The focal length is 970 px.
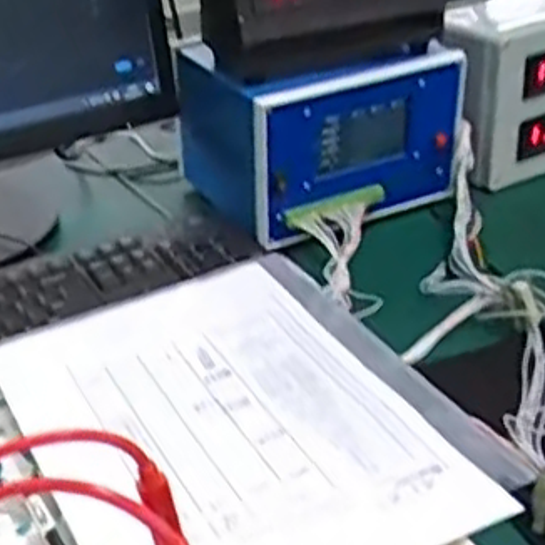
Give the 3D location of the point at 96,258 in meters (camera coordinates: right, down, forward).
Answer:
(-0.144, -0.012, 0.783)

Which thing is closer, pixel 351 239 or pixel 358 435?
pixel 358 435

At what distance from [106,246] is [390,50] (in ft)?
0.95

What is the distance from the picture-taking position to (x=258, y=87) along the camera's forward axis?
2.496ft

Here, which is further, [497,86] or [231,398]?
[497,86]

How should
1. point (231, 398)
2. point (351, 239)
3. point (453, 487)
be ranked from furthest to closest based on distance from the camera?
point (351, 239), point (231, 398), point (453, 487)

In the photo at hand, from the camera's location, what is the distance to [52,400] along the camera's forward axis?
421 millimetres

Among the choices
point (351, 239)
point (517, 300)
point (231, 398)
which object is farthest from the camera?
point (351, 239)

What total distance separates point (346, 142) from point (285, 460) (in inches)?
17.95

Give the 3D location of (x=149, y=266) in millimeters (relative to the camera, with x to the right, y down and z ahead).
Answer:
(-99, -5, 774)

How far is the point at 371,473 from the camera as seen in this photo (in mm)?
377

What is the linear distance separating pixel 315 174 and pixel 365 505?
1.516ft

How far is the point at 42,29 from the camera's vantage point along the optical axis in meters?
0.81

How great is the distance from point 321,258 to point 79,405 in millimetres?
410

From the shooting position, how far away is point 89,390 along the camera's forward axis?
0.42 meters

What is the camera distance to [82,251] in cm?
79.0

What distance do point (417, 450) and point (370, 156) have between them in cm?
46.1

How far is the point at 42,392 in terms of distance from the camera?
426 millimetres

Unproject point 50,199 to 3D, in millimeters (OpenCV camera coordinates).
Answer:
(-217, -71, 939)

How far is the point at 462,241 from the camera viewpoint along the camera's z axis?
2.543 ft

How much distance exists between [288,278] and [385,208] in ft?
1.15

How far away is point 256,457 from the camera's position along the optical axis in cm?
38.7

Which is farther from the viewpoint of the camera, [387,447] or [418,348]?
[418,348]
